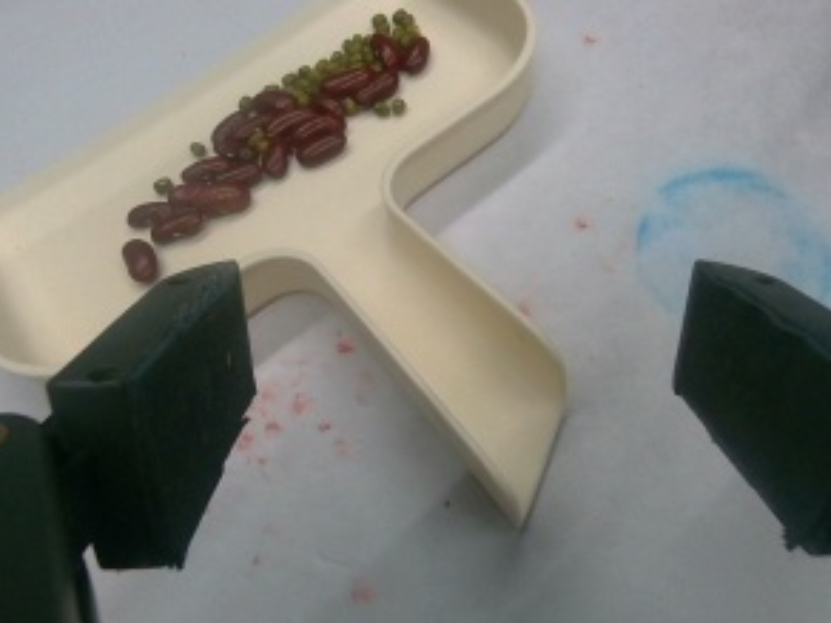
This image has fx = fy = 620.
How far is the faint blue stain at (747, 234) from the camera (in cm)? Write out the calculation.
Physical span ~ 4.2 cm
Opposite edges: (639, 245), (814, 228)
Apparent span = sqrt((814 - 639)**2 + (245 - 228)**2) = 176 px
Distance = focal length * physical span / apparent span = 620 * 4.2 / 176 = 14.8 cm
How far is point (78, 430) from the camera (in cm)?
7.2
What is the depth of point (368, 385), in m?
0.150
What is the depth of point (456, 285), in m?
0.158
